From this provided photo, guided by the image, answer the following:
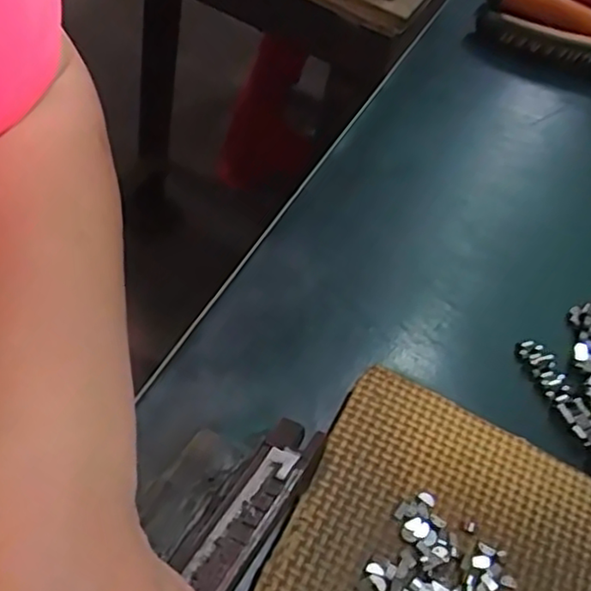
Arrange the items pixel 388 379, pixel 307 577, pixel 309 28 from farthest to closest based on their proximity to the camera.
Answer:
1. pixel 309 28
2. pixel 388 379
3. pixel 307 577

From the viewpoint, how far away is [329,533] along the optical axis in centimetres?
24.5

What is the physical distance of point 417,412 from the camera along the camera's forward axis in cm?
28.0

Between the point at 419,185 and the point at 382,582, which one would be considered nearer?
the point at 382,582

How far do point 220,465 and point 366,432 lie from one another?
0.196ft

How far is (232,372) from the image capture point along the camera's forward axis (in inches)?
11.19

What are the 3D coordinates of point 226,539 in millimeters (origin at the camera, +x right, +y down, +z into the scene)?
(-24, 84, 229)

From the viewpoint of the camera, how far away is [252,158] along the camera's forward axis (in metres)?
1.37

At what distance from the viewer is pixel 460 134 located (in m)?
0.40

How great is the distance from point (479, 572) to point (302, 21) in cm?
40.6

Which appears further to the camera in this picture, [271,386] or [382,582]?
[271,386]

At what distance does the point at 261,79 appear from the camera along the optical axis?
1.22 m

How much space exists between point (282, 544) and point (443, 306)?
14.4cm

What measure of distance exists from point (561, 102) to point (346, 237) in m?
0.20

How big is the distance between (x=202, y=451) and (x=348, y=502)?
59 mm

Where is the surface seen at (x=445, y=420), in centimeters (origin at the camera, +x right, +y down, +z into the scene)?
(6.1, 5.1, 28.1)

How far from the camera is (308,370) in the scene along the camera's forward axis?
0.965ft

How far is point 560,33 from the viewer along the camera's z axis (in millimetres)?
449

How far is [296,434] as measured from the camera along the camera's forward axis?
0.878ft

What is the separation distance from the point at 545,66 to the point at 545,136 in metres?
0.07

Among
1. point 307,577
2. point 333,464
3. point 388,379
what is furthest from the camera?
point 388,379

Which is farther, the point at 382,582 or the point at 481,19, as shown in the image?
the point at 481,19

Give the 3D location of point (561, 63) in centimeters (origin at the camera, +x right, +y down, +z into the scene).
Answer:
(17.4, -15.2, 46.1)
